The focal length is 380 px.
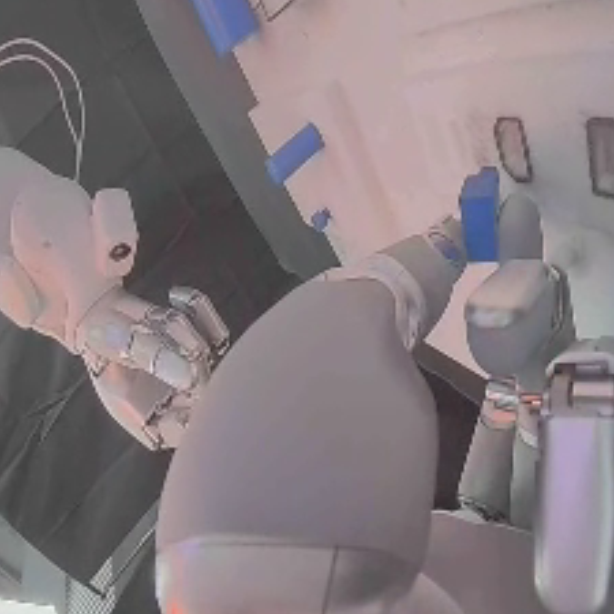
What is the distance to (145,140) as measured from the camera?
103.5cm

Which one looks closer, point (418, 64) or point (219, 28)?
point (418, 64)

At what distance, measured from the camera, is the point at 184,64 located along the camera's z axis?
1.709ft

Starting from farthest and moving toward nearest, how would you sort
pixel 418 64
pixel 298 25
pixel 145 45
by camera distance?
pixel 145 45 → pixel 298 25 → pixel 418 64

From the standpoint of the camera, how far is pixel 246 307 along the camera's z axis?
4.660 ft

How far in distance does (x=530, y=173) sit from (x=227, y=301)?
4.257 feet

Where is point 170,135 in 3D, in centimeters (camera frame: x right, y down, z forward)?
(-42.4, -39.3, 107.4)

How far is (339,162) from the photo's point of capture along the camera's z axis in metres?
0.242

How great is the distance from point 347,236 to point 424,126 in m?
0.145

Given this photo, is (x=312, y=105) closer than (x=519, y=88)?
No

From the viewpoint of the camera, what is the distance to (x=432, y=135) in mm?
161

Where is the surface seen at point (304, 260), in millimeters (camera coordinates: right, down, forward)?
(-5, -59, 596)

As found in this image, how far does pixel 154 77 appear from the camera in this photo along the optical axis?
0.991m

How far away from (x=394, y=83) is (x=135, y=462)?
4.447 ft

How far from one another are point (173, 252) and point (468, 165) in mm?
1158

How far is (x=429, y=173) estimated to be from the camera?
18.3 centimetres

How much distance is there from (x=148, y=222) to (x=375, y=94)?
3.512 feet

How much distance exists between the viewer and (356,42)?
17.1 centimetres

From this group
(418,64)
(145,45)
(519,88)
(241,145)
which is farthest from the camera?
(145,45)

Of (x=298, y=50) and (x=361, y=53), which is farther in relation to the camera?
(x=298, y=50)

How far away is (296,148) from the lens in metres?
0.234

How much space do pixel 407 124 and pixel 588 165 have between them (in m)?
0.098

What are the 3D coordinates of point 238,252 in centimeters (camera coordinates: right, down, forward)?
(-24.4, -15.2, 134.1)
